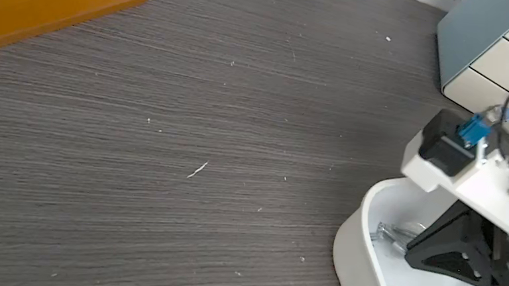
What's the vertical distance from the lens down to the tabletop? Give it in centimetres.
Roughly 31.7 cm

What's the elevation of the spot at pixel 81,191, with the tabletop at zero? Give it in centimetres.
Roughly 0.0 cm

